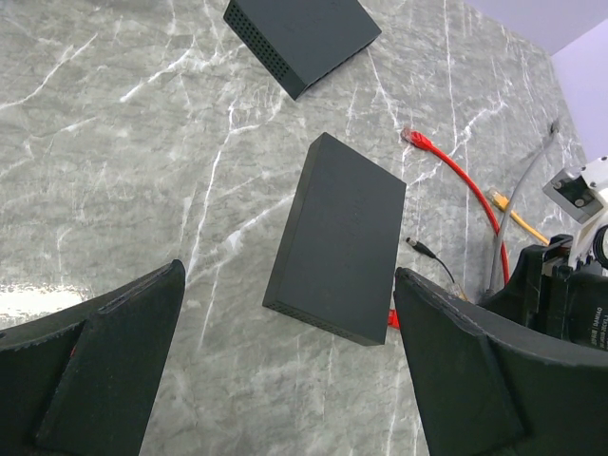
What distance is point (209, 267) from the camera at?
about 26.4 cm
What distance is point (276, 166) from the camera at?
about 32.1 cm
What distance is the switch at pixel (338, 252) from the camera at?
about 29.5 cm
